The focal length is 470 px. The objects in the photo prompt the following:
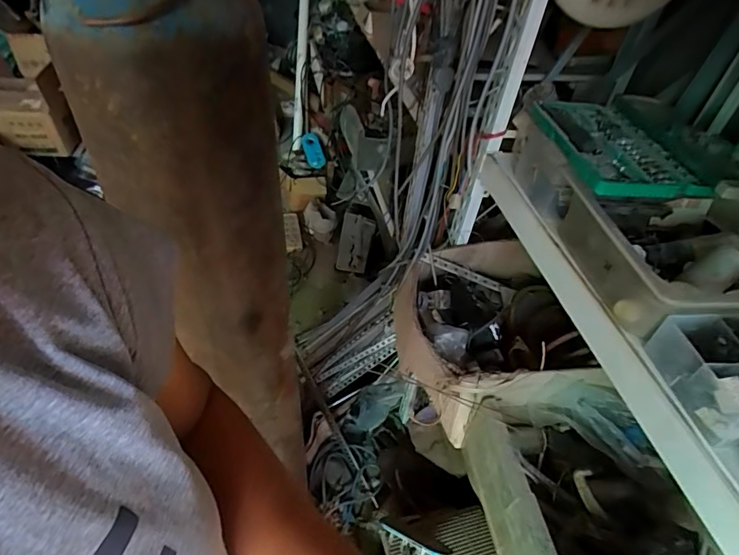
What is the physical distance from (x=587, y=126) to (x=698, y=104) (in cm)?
42.9

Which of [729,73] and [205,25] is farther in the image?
[729,73]

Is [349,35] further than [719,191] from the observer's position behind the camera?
Yes

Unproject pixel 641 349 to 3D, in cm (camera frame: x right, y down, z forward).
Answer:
(31.3, 8.2, 53.6)

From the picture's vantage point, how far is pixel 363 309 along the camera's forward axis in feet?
4.731

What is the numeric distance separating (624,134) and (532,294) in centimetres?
42.2

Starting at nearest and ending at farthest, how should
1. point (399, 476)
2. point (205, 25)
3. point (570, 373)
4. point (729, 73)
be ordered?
point (205, 25) → point (570, 373) → point (729, 73) → point (399, 476)

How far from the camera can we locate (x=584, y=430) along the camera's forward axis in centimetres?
80.8

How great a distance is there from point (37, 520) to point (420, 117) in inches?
44.39

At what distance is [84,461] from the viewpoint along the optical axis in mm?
192

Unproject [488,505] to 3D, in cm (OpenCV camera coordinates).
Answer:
(19.1, 36.6, 75.1)

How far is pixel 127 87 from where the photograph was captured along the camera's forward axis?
1.379 feet

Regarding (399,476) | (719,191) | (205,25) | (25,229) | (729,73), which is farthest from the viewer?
(399,476)

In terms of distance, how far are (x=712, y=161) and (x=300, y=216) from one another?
1755 mm

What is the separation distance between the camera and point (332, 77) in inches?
66.29

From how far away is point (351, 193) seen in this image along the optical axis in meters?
2.087

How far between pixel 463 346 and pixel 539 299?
0.926 feet

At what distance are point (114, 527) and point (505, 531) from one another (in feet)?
2.151

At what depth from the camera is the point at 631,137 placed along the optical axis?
2.205 ft

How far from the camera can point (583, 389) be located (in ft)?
2.619

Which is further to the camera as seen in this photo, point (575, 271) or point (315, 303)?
point (315, 303)

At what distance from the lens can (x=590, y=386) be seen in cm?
79.6

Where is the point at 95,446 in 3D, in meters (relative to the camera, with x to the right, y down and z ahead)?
(-0.115, 0.071, 0.196)
